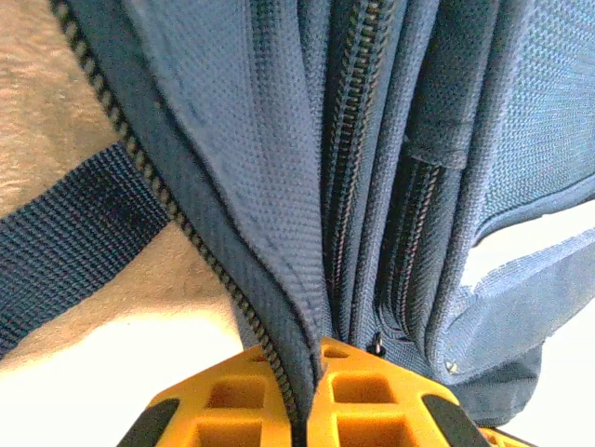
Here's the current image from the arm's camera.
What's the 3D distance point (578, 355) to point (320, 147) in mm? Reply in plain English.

A straight line from point (578, 355) to point (320, 147) would be 728 mm long.

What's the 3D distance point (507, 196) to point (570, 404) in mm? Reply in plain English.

A straight line from point (507, 196) to point (570, 404) would be 682 mm long.

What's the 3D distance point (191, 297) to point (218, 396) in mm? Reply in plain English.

A straight line from point (191, 297) to point (218, 396) would be 40 mm long.

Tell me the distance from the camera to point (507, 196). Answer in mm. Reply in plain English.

Along the camera's viewing axis, point (507, 196) is 99 mm out.

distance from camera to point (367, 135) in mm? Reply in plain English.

By my estimate, point (367, 135) is 73 mm from the camera.

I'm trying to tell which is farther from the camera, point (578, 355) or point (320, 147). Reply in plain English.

Of the pair point (578, 355) and point (320, 147), the one farther out is point (578, 355).

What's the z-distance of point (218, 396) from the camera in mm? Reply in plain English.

From the viewpoint of this photo, point (218, 396) is 68 mm away.

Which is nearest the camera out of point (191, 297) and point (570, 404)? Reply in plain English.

The nearer to the camera, of point (191, 297) and point (570, 404), is point (191, 297).

